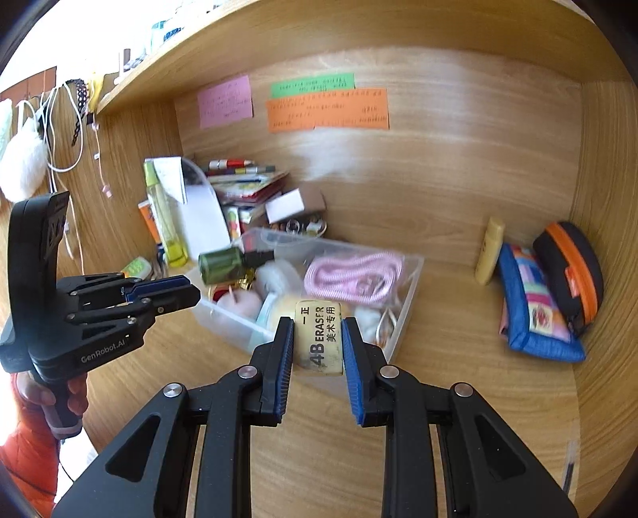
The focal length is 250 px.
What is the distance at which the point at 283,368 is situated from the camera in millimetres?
81

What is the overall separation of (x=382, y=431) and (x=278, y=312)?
14.9cm

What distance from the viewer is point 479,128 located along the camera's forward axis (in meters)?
0.248

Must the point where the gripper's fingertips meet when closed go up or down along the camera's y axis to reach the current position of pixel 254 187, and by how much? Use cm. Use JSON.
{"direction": "up", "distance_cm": 15.7}

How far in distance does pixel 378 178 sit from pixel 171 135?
0.476 m

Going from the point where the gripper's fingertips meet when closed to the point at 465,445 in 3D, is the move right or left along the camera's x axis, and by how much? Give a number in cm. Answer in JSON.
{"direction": "right", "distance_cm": 3.8}

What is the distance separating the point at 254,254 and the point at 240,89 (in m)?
0.325

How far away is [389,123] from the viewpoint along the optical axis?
0.306 m

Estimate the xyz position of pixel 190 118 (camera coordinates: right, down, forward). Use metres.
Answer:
(-0.281, -0.330, 0.432)

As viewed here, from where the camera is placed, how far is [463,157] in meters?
0.283

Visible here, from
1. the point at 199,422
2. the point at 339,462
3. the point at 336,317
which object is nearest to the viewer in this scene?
the point at 199,422

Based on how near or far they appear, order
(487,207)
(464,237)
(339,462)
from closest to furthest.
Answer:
(339,462) → (487,207) → (464,237)

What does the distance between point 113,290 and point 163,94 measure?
1.360ft

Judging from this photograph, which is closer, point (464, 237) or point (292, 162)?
point (464, 237)

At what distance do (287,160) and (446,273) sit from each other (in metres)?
0.335

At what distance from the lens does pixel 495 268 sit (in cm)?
30.3

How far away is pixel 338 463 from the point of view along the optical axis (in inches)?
6.21

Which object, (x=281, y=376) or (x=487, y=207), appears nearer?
(x=281, y=376)

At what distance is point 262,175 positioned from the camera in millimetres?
377

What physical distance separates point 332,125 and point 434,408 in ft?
1.270

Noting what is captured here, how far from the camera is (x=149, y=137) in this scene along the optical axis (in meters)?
0.398

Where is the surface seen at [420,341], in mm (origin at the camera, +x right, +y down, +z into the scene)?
(123, 90, 259)

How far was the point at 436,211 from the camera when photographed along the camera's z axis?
0.346 meters

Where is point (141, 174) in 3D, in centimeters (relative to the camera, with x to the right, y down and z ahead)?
(-37.4, -19.5, 40.9)

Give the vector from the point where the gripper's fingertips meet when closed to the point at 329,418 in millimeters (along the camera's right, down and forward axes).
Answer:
(13, 107, 67)

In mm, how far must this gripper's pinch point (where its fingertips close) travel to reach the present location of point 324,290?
131

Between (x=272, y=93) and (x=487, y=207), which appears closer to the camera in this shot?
(x=487, y=207)
